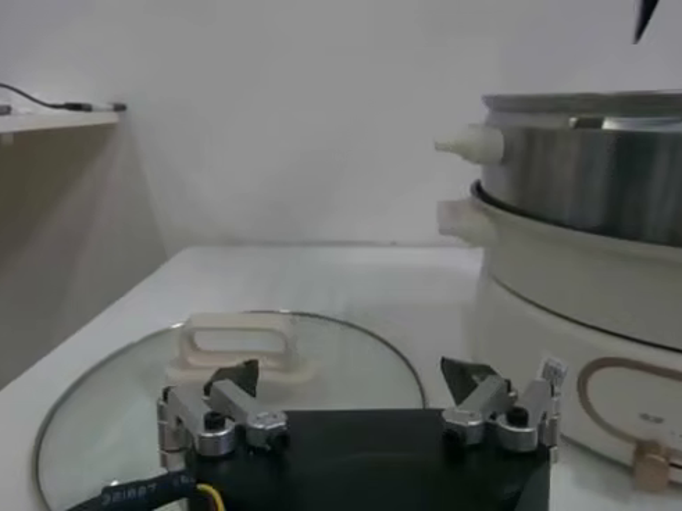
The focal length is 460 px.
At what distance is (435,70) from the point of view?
24.74 inches

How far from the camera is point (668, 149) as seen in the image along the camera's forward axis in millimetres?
218

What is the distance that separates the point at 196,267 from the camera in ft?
2.091

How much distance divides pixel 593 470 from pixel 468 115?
48.8 cm

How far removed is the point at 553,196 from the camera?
269 mm

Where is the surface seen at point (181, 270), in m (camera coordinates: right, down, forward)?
(-0.222, 0.020, 0.627)

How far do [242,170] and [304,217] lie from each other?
120mm

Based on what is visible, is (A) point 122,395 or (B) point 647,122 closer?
(B) point 647,122

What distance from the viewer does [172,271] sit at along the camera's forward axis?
2.039 feet

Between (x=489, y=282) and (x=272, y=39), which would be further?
(x=272, y=39)

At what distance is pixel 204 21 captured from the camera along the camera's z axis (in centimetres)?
63.6

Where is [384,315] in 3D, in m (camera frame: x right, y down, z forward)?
(0.046, 0.065, 0.490)

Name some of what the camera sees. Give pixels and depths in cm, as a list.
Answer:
- lid [238, 322]: 32.8 cm

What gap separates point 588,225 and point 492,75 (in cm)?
44.0

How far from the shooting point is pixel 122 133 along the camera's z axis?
0.696 metres

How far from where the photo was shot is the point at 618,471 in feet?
0.918

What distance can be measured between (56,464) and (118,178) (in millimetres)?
528

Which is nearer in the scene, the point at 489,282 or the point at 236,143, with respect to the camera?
the point at 489,282
